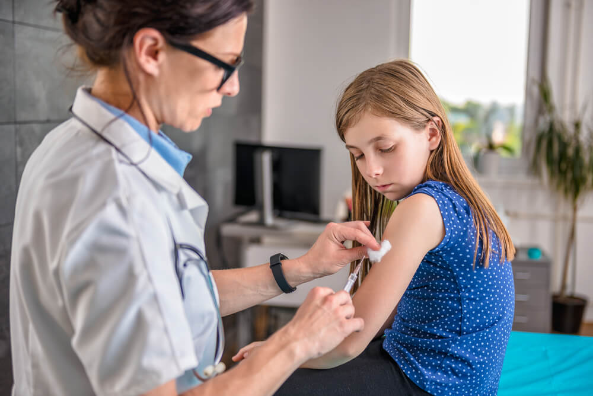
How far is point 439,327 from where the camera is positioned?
121 cm

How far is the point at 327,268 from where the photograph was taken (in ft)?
4.16

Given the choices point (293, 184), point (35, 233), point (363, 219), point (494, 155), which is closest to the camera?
point (35, 233)

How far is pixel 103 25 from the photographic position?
0.81m

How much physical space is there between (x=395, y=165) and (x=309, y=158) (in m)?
1.87

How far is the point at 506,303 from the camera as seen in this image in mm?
1235

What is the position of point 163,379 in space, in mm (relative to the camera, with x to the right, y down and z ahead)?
(-178, 243, 728)

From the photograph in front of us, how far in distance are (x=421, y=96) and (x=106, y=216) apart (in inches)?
33.2

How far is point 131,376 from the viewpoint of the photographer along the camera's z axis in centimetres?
72

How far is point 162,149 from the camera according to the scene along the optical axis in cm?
91

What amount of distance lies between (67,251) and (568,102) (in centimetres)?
389

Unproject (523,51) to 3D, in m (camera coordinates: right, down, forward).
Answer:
(1.65, -1.06, 3.95)

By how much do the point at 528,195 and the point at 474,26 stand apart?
1.30 meters

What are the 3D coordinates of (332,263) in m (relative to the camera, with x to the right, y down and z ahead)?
(0.08, 0.15, 1.26)

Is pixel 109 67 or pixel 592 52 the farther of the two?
pixel 592 52

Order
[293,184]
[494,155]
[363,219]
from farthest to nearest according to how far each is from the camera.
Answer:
1. [494,155]
2. [293,184]
3. [363,219]

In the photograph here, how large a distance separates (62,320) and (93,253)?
15cm

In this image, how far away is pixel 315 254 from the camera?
1.26 meters

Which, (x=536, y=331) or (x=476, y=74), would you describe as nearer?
(x=536, y=331)

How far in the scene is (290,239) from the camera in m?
3.32

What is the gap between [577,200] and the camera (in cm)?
376

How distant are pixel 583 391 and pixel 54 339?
151 cm
